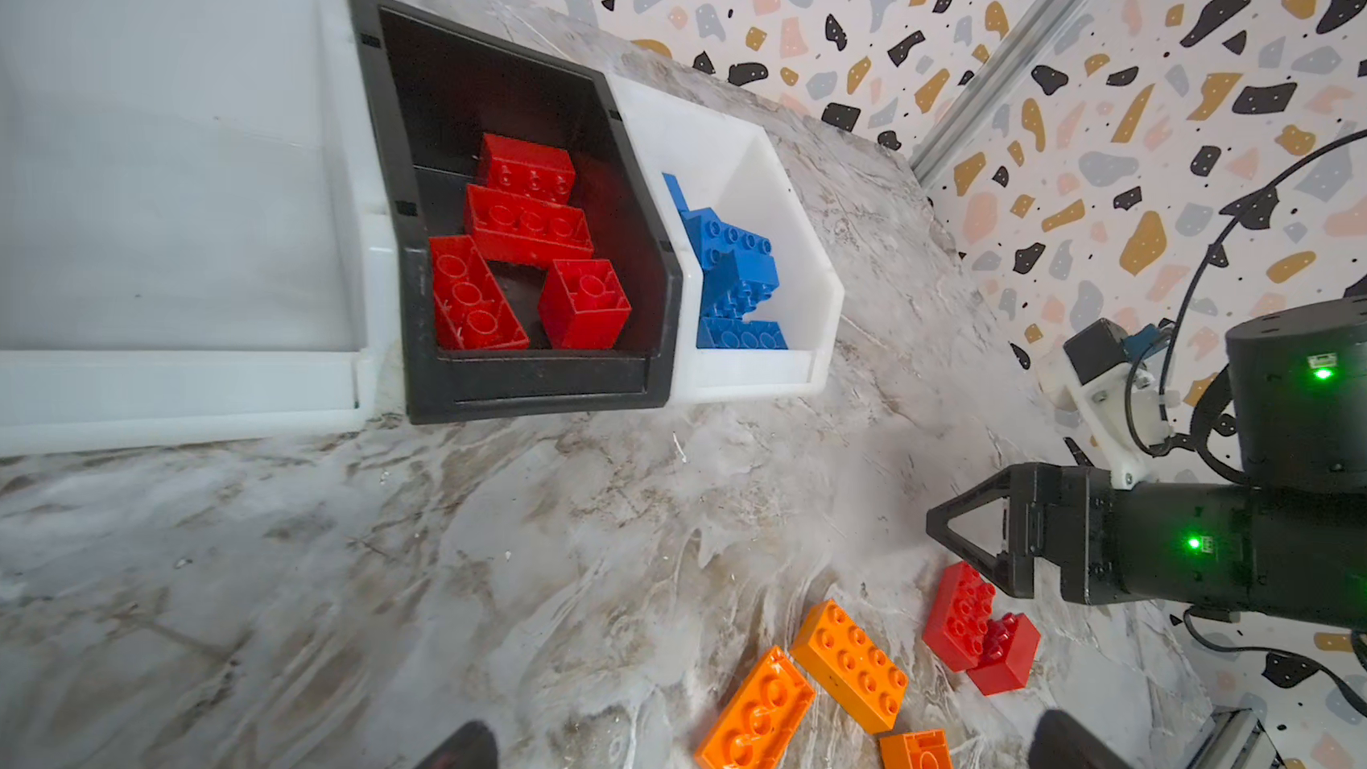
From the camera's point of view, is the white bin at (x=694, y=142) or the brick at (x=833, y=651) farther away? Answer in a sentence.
Measured from the camera, the farther of the brick at (x=833, y=651) and the white bin at (x=694, y=142) is the white bin.
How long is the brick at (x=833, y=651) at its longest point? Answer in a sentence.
The physical length of the brick at (x=833, y=651) comes to roughly 3 inches.
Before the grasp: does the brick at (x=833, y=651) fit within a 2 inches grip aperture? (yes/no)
Yes
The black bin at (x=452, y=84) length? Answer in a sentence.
In real life, the black bin at (x=452, y=84) is about 7 inches long.
